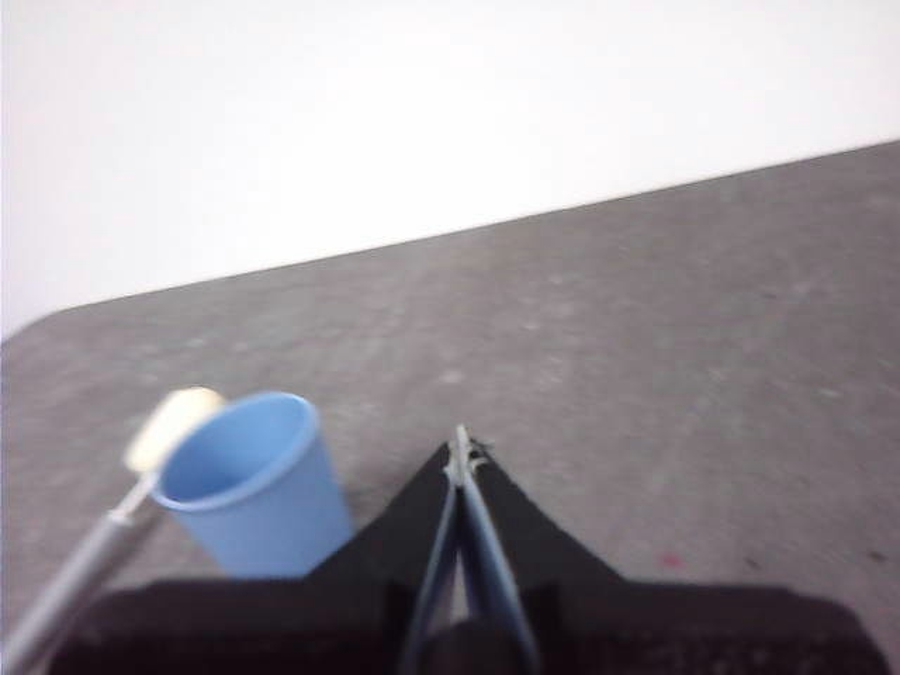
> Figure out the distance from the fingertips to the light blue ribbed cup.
0.196 m
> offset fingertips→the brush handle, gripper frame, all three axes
0.245 m to the left; 0.224 m down; 0.238 m forward
